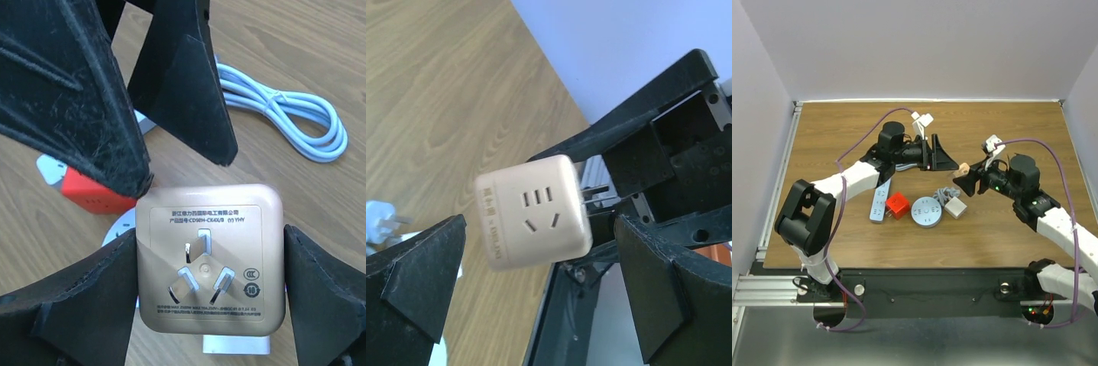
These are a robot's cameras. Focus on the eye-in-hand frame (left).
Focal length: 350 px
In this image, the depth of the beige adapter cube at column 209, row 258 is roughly 12.7 cm.
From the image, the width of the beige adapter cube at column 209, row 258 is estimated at 5.5 cm.
